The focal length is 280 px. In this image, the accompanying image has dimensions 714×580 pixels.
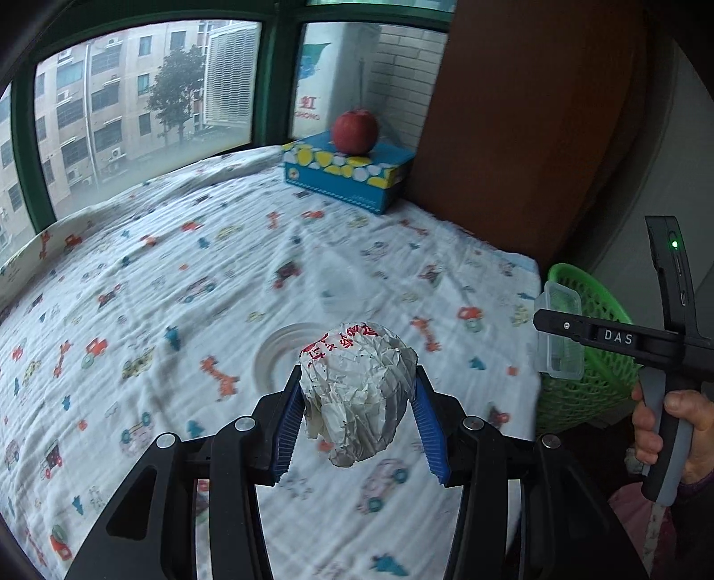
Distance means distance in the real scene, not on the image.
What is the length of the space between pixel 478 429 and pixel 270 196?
50.0cm

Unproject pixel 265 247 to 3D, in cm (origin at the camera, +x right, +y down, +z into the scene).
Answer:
(-12.5, -7.6, 35.8)

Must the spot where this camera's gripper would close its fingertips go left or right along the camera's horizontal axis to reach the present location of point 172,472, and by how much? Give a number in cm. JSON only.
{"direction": "left", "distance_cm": 4.7}

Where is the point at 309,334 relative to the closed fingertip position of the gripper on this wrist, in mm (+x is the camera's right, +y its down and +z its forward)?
(-45, -4, 133)

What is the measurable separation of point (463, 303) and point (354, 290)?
13.9 centimetres

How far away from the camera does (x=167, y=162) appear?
0.458m

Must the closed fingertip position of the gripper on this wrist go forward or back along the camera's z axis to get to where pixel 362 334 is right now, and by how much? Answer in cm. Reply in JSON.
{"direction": "back", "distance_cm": 1.8}

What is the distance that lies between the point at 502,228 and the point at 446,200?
11.3 cm

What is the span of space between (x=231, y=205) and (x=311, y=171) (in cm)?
15.8

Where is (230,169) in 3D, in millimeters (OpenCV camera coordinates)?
(-274, -290, 501)

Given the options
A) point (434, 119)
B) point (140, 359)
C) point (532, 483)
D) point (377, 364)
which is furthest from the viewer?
point (434, 119)

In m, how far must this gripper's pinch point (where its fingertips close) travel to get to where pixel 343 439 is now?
0.043

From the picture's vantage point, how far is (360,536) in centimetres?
15.0

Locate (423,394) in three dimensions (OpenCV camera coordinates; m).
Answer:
(0.025, 0.034, 0.095)

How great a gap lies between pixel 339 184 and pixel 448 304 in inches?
11.28

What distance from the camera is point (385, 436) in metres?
0.097

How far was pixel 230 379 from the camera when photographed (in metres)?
0.225

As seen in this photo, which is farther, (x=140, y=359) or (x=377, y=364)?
(x=140, y=359)

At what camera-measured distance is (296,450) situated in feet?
0.633

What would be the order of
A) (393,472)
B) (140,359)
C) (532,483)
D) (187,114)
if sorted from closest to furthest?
(532,483) < (393,472) < (140,359) < (187,114)

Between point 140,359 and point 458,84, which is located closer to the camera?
point 140,359

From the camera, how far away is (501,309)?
331 mm

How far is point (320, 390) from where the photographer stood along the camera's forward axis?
0.097 meters

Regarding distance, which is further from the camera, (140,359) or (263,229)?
(263,229)

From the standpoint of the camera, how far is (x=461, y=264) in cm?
38.9

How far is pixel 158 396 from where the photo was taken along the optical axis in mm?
193

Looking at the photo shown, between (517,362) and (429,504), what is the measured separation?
0.188m
